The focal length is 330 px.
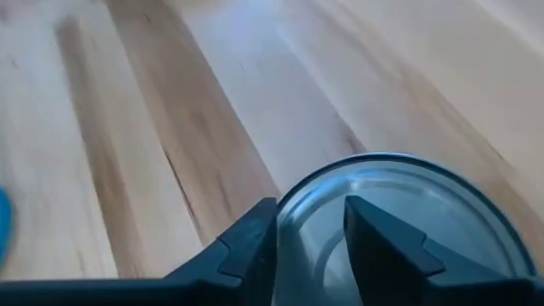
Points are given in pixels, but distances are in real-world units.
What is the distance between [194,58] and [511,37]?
0.164m

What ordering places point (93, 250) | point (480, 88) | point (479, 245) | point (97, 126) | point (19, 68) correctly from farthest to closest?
point (19, 68) > point (97, 126) > point (93, 250) > point (480, 88) > point (479, 245)

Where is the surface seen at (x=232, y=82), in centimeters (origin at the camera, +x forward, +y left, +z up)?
(18.1, 2.1, 3.9)

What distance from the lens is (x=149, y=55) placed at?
20.6cm

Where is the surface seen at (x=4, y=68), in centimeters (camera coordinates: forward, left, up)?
(24.1, 19.3, 6.1)

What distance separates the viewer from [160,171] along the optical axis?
6.78 inches

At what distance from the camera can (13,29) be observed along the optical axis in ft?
0.842

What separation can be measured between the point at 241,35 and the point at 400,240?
15.5cm

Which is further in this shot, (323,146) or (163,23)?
(163,23)

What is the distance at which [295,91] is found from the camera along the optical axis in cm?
16.8

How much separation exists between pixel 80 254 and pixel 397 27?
198 millimetres

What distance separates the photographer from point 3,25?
26.2 cm

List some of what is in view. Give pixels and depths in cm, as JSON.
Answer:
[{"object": "silver-lidded tin", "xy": [429, 223], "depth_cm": 12.7}]

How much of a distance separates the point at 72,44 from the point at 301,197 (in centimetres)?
19.9

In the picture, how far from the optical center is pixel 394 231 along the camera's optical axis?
0.077m

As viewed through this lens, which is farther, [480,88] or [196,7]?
[196,7]

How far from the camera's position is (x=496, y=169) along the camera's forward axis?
0.420ft

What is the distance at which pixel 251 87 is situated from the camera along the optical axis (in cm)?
17.6
